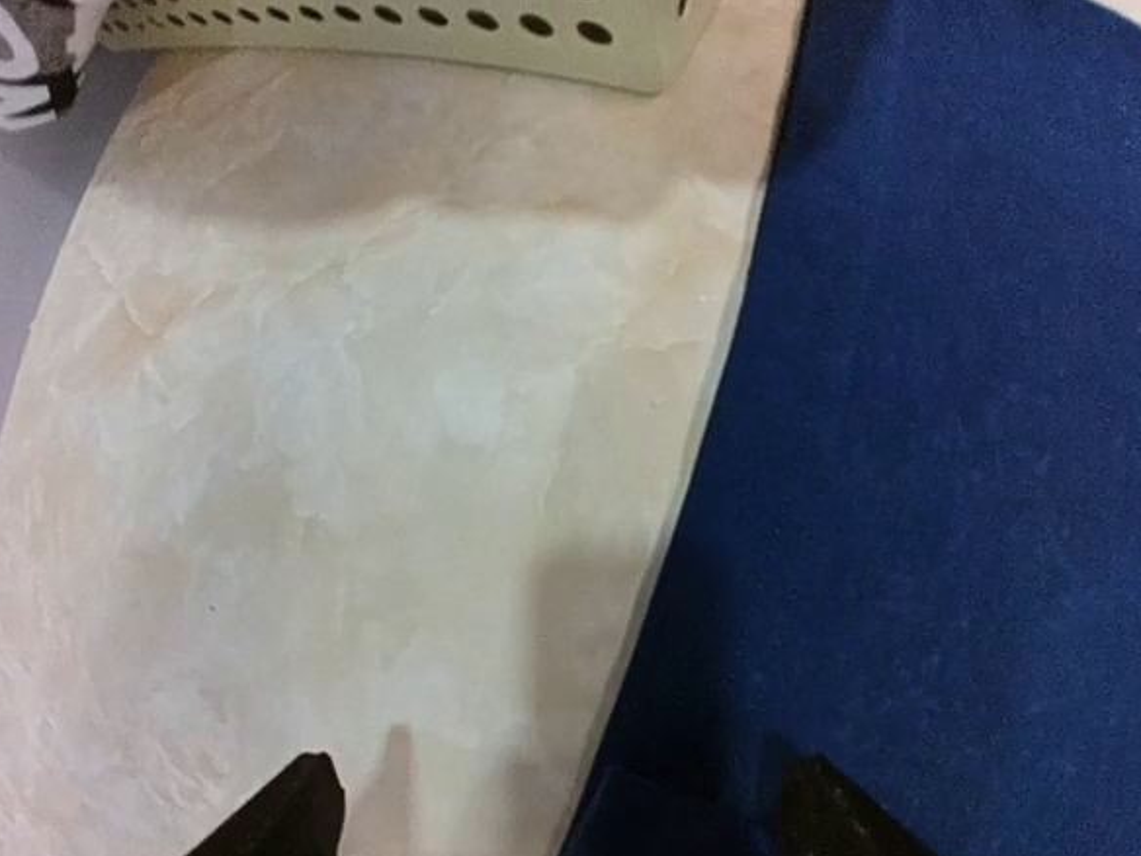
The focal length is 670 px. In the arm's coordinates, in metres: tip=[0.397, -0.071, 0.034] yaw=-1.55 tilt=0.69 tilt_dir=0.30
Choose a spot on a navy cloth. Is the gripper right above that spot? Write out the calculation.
Navy cloth: pixel (925, 579)
Where the gripper would land: (594, 754)
Gap right in the picture ≈ 0.066 m
Gap up in the picture ≈ 0.033 m
Picture right, in the arm's axes = (cos(yaw), sin(yaw)) = (cos(-1.55), sin(-1.55)) = (0.021, -1.000)
Picture up, in the arm's axes = (-sin(yaw), cos(yaw)) = (1.000, 0.021)
Move = gap right × picture right + gap up × picture up = 0.066 × (0.021, -1.000) + 0.033 × (1.000, 0.021) = (0.034, -0.065) m
Target = tip + move = (0.397, -0.071) + (0.034, -0.065) = (0.431, -0.136) m
Length of the move = √(0.034² + (-0.065)²) = 0.073 m
Lined up (within 0.02 m)? 0.073 ≥ 0.02, so no
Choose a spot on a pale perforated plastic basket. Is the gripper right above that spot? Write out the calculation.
Pale perforated plastic basket: pixel (630, 42)
Where the gripper would land: (594, 754)
Gap right in the picture ≈ 0.014 m
Gap up in the picture ≈ 0.149 m
Picture right, in the arm's axes = (cos(yaw), sin(yaw)) = (cos(-1.55), sin(-1.55)) = (0.021, -1.000)
Picture up, in the arm's axes = (-sin(yaw), cos(yaw)) = (1.000, 0.021)
Move = gap right × picture right + gap up × picture up = 0.014 × (0.021, -1.000) + 0.149 × (1.000, 0.021) = (0.149, -0.011) m
Target = tip + move = (0.397, -0.071) + (0.149, -0.011) = (0.546, -0.082) m
Length of the move = √(0.149² + (-0.011)²) = 0.149 m
Lined up (within 0.02 m)? 0.149 ≥ 0.02, so no
